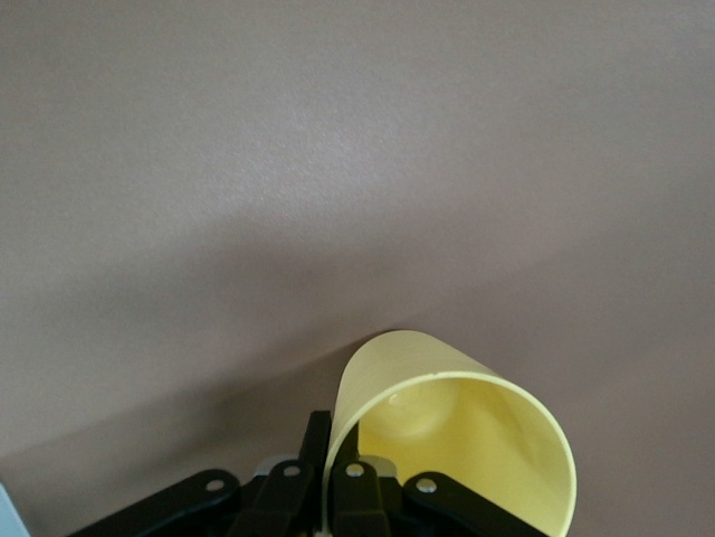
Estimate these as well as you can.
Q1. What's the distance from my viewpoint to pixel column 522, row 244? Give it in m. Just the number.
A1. 0.207

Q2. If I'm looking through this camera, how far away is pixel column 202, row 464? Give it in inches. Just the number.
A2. 7.7

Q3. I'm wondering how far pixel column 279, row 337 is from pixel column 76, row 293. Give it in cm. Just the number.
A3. 8.6

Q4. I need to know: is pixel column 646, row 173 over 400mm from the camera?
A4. no

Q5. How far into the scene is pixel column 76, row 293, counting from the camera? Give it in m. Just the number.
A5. 0.180

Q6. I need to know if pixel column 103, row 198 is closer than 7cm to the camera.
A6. no

